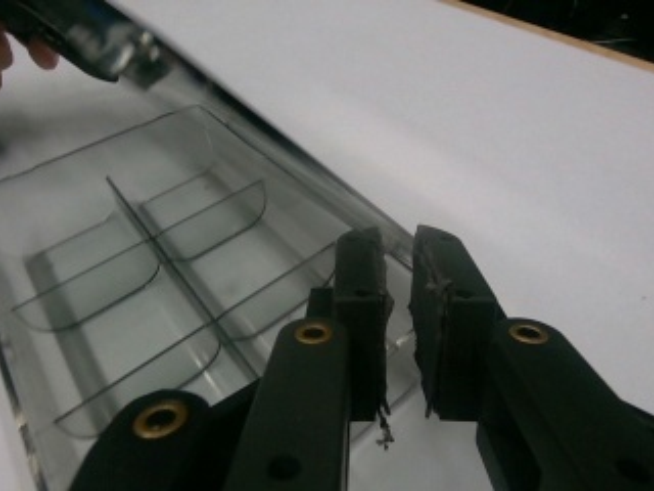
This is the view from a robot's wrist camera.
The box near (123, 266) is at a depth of 22.5 centimeters.
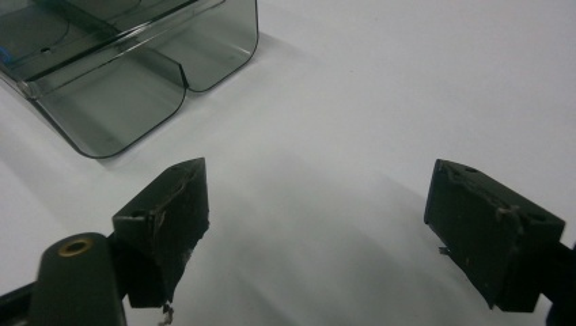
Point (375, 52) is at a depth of 20.2 centimeters.
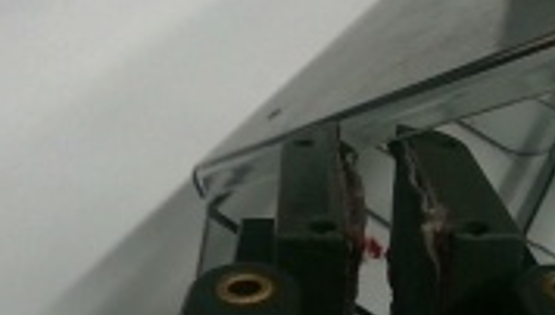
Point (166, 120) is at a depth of 21.2 centimeters.
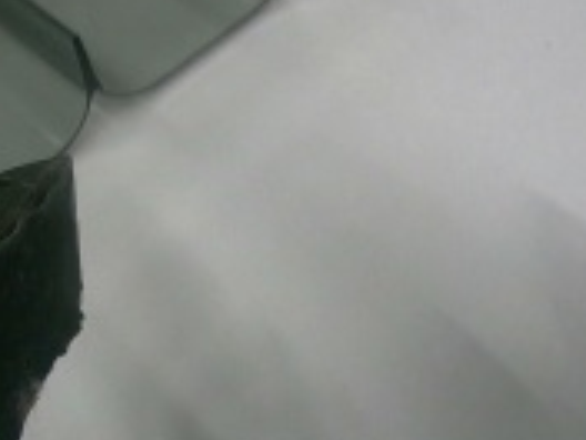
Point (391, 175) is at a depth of 14.5 centimeters.
